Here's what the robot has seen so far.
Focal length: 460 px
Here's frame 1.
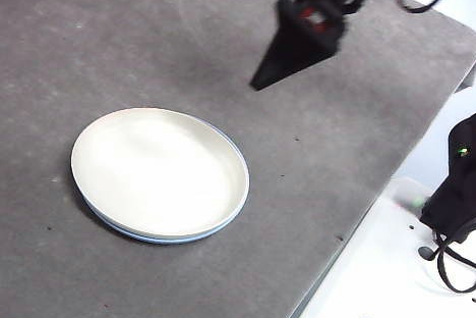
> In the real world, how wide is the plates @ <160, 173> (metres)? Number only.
0.200
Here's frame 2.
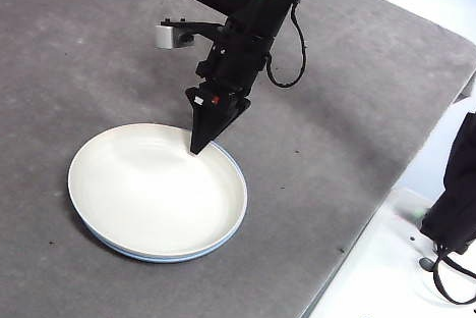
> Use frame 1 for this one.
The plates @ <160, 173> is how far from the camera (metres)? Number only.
0.548
